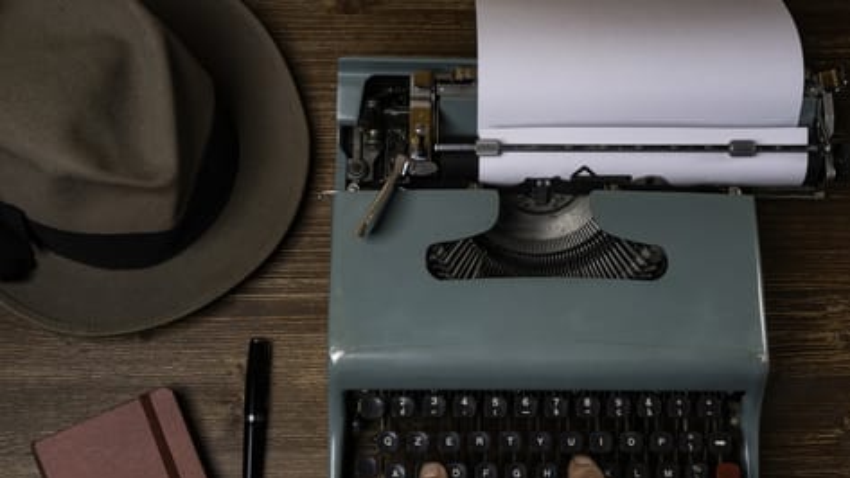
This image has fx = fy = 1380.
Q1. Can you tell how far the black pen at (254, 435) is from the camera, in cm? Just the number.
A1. 93.3

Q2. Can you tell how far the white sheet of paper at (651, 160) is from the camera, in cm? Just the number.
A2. 86.6

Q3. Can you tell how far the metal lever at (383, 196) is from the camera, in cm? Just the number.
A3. 85.6

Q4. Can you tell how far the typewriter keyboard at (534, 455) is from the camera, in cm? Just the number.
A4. 92.9

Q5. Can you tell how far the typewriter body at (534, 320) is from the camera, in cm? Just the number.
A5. 87.1

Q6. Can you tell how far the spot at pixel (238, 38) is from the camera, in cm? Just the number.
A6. 96.5

